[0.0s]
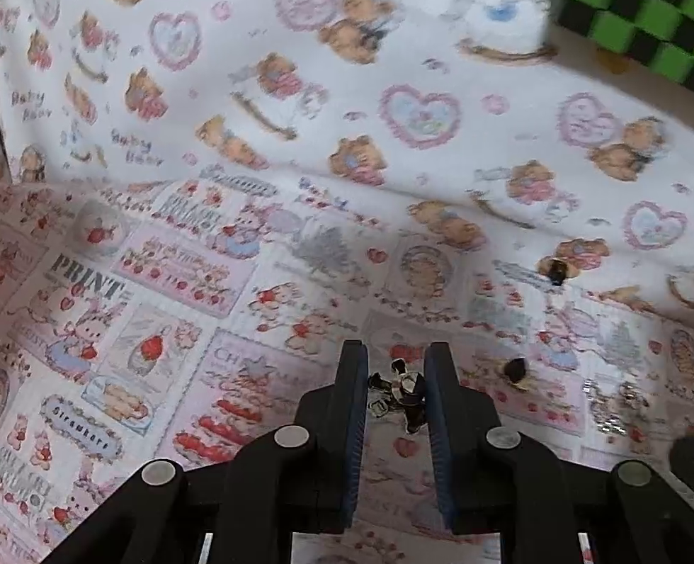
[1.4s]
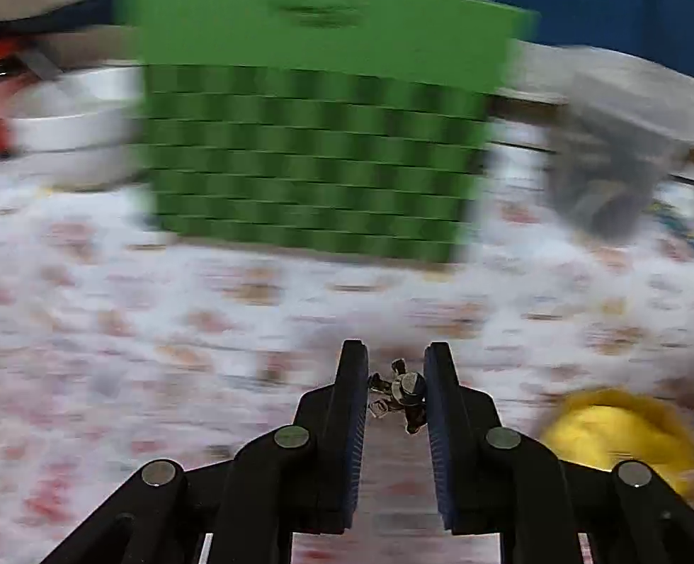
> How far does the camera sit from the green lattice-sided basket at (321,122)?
approximately 178 mm
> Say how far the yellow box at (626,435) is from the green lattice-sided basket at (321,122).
approximately 299 mm
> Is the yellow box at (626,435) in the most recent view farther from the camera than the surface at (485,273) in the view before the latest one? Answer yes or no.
yes
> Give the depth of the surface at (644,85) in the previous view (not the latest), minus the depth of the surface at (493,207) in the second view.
-140 mm
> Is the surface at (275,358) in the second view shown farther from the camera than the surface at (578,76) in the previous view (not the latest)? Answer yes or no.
yes
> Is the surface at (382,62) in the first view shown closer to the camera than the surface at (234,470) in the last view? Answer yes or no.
no
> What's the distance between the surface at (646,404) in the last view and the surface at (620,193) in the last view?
approximately 169 mm
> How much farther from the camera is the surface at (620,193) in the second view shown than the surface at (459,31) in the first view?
87 mm
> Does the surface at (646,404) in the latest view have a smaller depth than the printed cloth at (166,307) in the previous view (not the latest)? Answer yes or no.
no
